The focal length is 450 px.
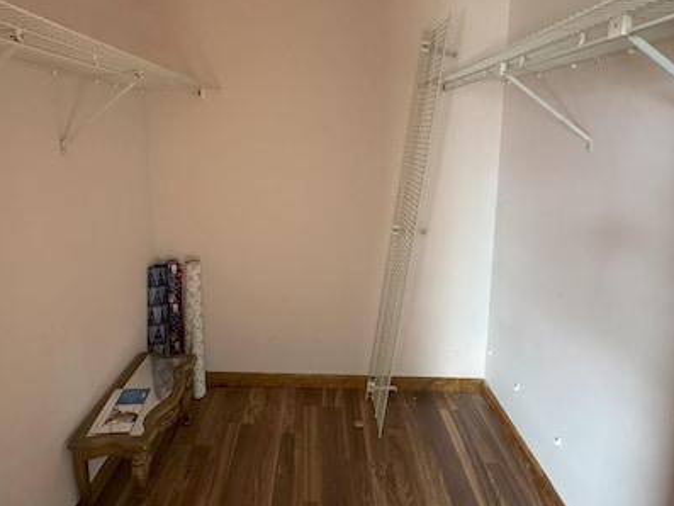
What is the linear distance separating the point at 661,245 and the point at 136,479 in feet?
6.75

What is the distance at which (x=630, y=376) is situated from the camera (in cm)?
161

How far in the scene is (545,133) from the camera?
6.80 ft

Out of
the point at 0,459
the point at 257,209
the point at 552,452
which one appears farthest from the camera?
the point at 257,209

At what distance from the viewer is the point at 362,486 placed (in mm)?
2183

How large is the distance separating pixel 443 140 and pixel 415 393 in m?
1.53

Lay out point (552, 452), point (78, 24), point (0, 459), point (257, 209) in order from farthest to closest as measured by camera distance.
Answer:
1. point (257, 209)
2. point (552, 452)
3. point (78, 24)
4. point (0, 459)

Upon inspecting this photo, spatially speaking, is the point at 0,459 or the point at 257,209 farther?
the point at 257,209

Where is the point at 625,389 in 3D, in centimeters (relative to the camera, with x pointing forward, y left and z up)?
(164, -93, -43)

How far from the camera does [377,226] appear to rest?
268cm

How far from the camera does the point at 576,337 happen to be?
1907mm

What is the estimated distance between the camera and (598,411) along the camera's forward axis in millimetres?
1793

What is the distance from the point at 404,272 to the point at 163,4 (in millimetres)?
1973

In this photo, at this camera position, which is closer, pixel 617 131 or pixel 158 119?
pixel 617 131

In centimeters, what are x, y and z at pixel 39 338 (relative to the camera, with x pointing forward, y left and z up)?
(158, 107, -30)

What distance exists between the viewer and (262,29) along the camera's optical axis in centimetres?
234

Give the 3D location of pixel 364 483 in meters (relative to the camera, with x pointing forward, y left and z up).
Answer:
(2.20, -0.11, -1.03)

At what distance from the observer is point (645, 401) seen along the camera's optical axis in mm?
1552

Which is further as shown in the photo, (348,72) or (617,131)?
(348,72)

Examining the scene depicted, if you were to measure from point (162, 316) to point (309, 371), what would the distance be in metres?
0.96

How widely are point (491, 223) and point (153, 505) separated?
220 cm

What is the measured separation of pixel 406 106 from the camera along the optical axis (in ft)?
8.16

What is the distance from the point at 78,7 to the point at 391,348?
91.2 inches
